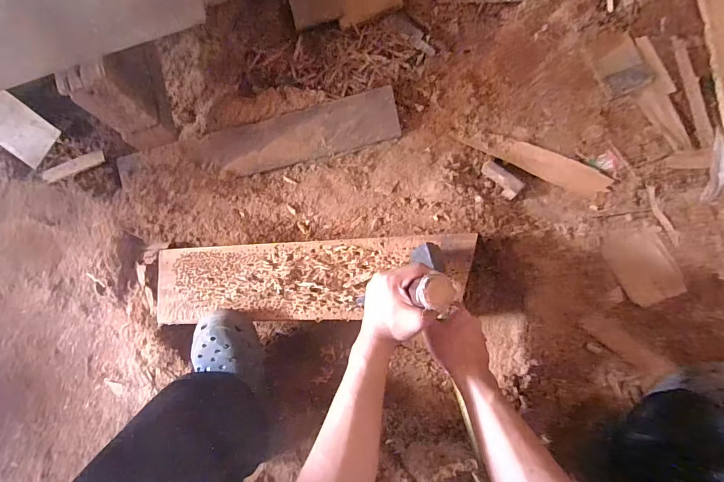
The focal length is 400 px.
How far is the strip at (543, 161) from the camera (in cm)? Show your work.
Edge pixels: (459, 134), (603, 193)
Actual size ~ 25.3 cm
Size in pixels = sqrt((603 - 459)**2 + (193 - 134)**2) = 156 px
Depth = focal length * actual size / size in pixels = 400 * 25.3 / 156 = 64.9 cm
